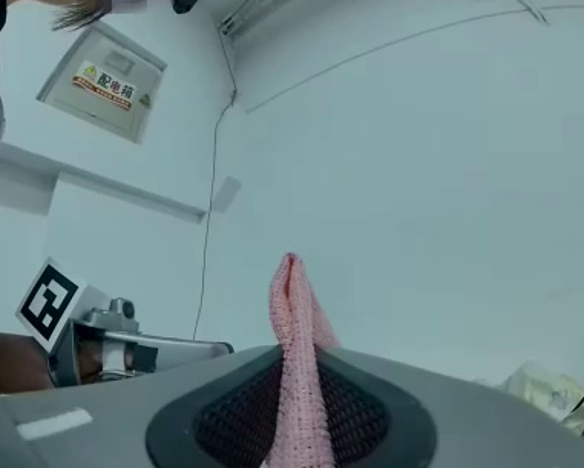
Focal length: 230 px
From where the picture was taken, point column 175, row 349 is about 15.8 centimetres away.
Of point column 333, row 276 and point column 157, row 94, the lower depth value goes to point column 333, row 276.
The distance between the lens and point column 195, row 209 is 106.1 centimetres.
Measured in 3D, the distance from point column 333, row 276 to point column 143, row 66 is 135.4 centimetres.
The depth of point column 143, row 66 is 90.4 centimetres.
